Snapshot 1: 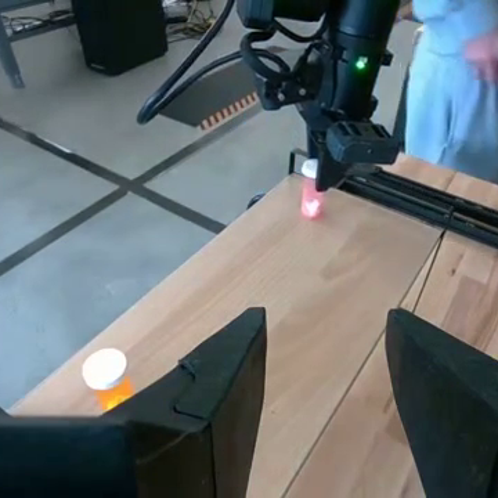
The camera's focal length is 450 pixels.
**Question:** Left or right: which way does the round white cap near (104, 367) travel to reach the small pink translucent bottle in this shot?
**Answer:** right

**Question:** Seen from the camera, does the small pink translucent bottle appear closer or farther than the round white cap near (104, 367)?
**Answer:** farther

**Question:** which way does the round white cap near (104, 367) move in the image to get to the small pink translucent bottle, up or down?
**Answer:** up

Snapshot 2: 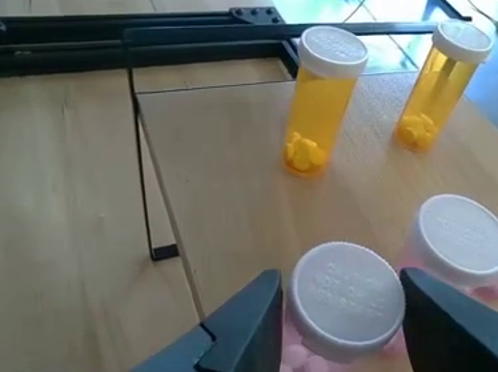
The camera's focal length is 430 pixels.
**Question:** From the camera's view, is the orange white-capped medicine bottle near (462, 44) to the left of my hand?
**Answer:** no

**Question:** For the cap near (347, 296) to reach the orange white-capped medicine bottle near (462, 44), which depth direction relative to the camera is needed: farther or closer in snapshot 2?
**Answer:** farther

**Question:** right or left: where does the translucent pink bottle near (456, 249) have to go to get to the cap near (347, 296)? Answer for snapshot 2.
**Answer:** left

